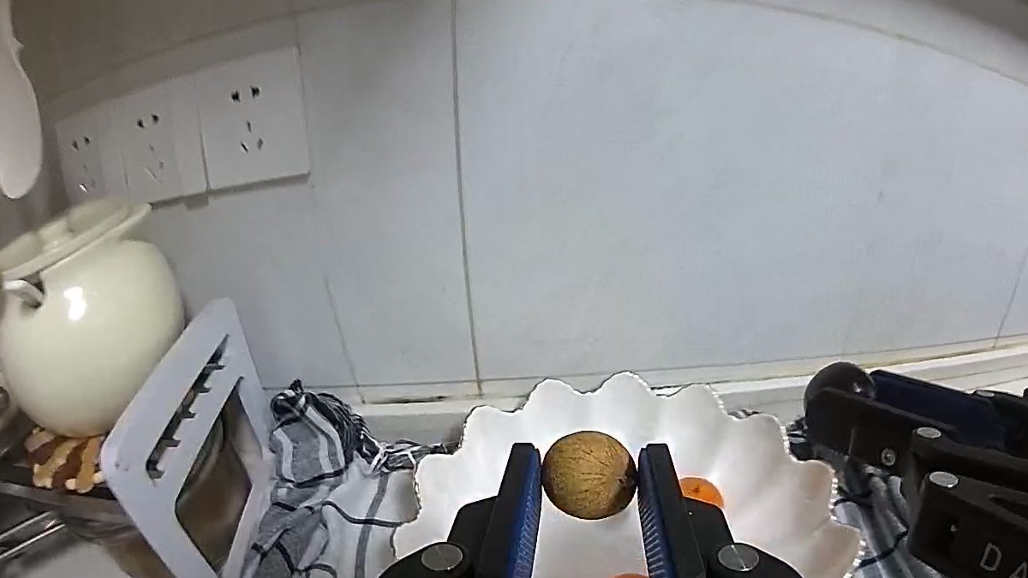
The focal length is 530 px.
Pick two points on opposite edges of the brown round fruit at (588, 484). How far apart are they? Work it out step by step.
Actual span: about 2.2 cm
Endpoints: (588, 431), (588, 519)
Span in pixels = 519 - 431 = 88 px
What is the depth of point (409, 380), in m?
0.42
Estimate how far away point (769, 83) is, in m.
0.33
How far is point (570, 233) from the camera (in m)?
0.37
